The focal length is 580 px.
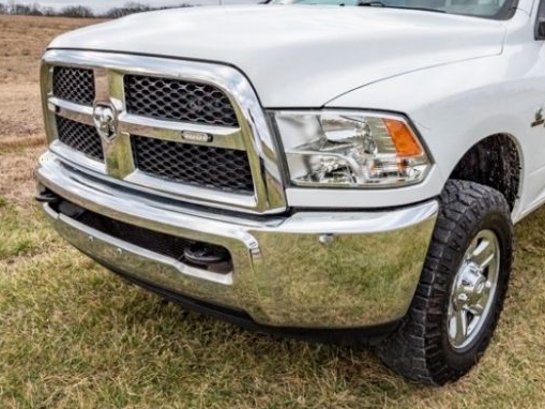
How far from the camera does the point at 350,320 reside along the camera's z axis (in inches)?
72.8

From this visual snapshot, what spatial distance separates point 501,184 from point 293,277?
129 centimetres

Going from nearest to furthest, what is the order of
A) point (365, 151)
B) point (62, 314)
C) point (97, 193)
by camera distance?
point (365, 151)
point (97, 193)
point (62, 314)

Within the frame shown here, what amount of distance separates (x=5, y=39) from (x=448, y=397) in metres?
21.6

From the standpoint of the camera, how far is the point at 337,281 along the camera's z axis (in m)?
1.77

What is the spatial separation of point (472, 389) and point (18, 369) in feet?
6.01

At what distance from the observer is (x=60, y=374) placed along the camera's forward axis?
248 centimetres

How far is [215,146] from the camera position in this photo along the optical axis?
1.81 meters

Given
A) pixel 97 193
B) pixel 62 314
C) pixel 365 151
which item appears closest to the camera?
pixel 365 151

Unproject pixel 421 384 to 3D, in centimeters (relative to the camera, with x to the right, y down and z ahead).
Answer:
(58, 70, 223)

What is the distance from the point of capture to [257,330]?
1.97m

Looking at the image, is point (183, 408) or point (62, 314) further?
point (62, 314)

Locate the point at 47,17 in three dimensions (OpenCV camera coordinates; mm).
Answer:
(-9290, -7817, 24726)

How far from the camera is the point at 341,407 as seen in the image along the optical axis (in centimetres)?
222

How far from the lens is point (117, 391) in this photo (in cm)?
235

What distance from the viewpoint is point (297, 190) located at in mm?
1754

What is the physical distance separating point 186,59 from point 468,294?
1385 mm

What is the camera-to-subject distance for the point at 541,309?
9.26 ft

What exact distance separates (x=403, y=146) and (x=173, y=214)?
774 mm

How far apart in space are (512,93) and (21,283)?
2.57m

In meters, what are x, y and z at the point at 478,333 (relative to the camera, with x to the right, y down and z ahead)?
(0.86, 0.54, 2.36)

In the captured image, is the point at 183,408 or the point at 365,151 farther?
the point at 183,408

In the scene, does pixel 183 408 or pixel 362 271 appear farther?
pixel 183 408
